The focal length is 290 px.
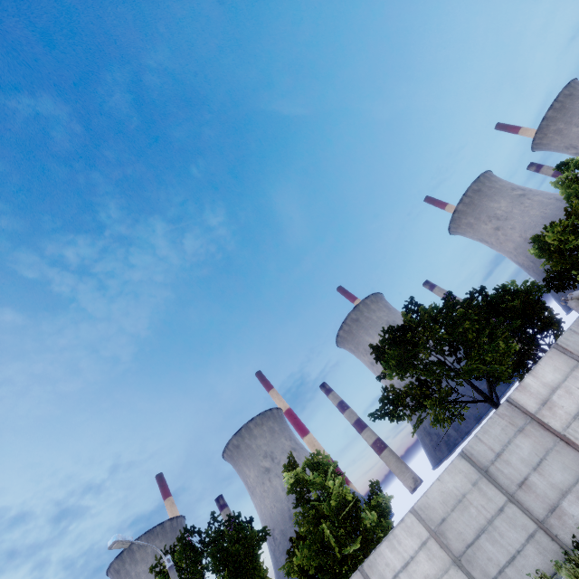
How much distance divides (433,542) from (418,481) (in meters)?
85.5

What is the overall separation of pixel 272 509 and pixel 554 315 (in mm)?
87811

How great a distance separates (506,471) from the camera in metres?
10.7

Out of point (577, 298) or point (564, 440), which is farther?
point (577, 298)

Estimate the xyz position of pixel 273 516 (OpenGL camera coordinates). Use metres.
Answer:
(-4.26, -61.01, -77.94)

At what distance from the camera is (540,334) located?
16.8 meters

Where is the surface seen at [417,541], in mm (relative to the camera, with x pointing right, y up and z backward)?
(4733, -9315, -10703)

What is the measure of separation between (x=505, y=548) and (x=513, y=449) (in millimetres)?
3182

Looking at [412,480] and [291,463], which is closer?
[291,463]

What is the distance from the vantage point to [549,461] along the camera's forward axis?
34.0 feet

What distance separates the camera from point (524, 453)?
10.7 metres

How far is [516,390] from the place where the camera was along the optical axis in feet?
38.3

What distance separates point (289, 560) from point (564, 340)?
17.9m

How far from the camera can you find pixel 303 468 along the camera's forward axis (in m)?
16.0

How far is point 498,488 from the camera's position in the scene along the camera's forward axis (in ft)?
34.4

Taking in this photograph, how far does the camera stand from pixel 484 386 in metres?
68.6

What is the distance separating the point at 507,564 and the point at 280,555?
86032 millimetres

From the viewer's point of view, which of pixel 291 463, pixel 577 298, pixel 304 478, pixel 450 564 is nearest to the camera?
pixel 450 564

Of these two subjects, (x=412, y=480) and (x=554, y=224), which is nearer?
(x=554, y=224)

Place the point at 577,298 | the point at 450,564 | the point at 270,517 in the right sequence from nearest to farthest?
1. the point at 450,564
2. the point at 577,298
3. the point at 270,517

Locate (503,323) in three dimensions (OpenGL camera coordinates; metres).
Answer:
(11.59, -1.84, -15.69)

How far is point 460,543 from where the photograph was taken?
33.7ft

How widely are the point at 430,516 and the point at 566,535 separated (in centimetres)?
405
